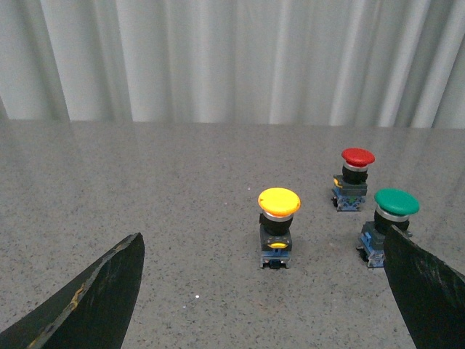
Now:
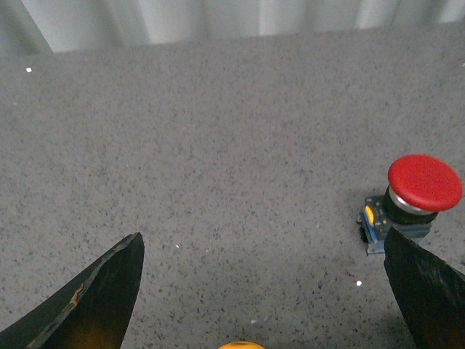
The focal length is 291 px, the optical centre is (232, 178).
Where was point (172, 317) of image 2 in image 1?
[226, 229]
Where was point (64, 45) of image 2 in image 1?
[141, 116]
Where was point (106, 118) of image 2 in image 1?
[173, 151]
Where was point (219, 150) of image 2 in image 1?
[247, 169]
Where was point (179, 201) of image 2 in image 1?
[225, 187]
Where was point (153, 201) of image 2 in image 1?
[209, 186]
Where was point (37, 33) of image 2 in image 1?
[125, 108]
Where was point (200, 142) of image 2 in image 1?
[235, 165]
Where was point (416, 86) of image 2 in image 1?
hidden
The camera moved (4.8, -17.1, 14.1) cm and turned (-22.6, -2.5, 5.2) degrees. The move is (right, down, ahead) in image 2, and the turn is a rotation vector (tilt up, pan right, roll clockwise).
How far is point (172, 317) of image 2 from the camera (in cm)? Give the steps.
In image 1: (226, 229)
Lens distortion: small
Without the rotation = (226, 229) rotated by (22.6, 2.5, -5.2) degrees = (238, 113)
Disparity in y = 113 − 317 = -204 px
Pixels from centre = 113 − 178 = -65 px
Depth = (focal length × move down − pixels from centre × move ahead) ÷ disparity = (291 × (-17.1) − (-65) × 14.1) ÷ (-204) = (-4976.1 − (-916.5)) ÷ (-204) = -4059.6 ÷ (-204) = 19.9 cm
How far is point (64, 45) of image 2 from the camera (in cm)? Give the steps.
In image 1: (141, 116)
Lens distortion: small
Without the rotation = (141, 116) rotated by (22.6, 2.5, -5.2) degrees = (128, -10)
Disparity in x = 128 − 64 = 64 px
Pixels from centre = 128 − 232 = -104 px
Depth = (focal length × move right − pixels from centre × move ahead) ÷ disparity = (291 × 4.8 − (-104) × 14.1) ÷ 64 = (1396.8 − (-1466.4)) ÷ 64 = 2863.2 ÷ 64 = 44.7 cm
